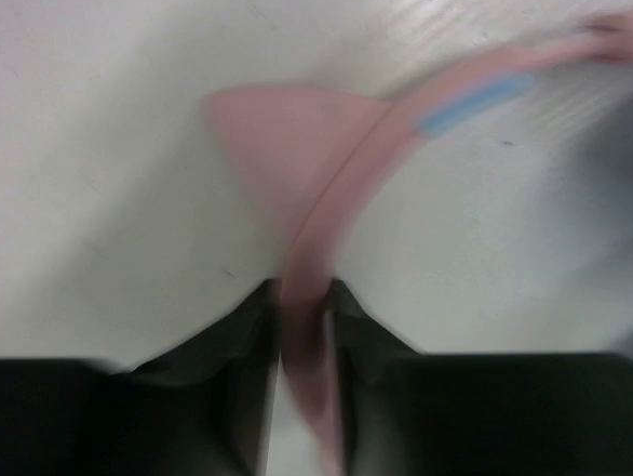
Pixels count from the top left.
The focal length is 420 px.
(1) What's the 3D distance point [263, 26] to point [185, 283]?
A. 42 mm
B. 90 mm
Solution: B
(2) What's the 3D distance point [436, 278] to point [298, 383]?
A. 130 mm
B. 65 mm
C. 259 mm
D. 518 mm
Solution: B
(3) What's the 3D distance point [443, 265] to point [539, 105]?
A. 91 mm
B. 36 mm
C. 58 mm
D. 145 mm
Solution: C
(4) Find the distance between point [539, 105] and the camera.
A. 121 mm
B. 22 mm
C. 39 mm
D. 69 mm
Solution: A
(5) Camera distance of point [443, 265]?
A. 339 mm
B. 517 mm
C. 146 mm
D. 222 mm
Solution: C
